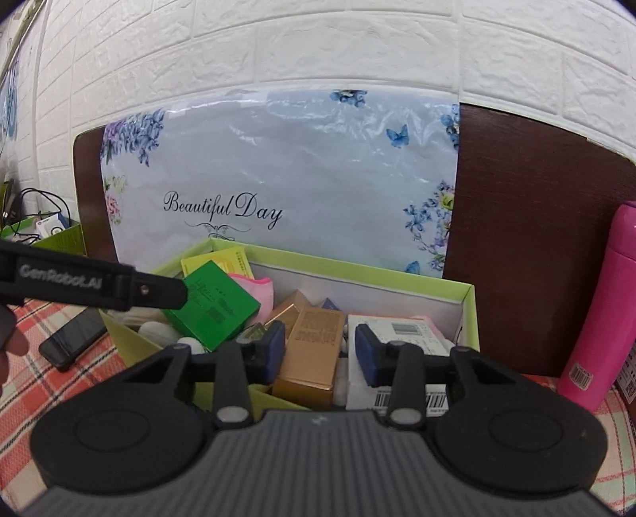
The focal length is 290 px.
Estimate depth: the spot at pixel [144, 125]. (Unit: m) It's 0.308 m away.
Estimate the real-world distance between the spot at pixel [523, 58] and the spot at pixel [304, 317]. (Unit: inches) About 11.5 in apart.
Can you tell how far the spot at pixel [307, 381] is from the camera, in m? Roughly 0.137 m from the viewpoint.
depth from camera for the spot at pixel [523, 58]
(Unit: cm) 16.9 cm from the camera.
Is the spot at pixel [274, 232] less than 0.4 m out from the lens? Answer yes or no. Yes
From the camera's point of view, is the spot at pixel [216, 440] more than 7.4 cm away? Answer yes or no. No
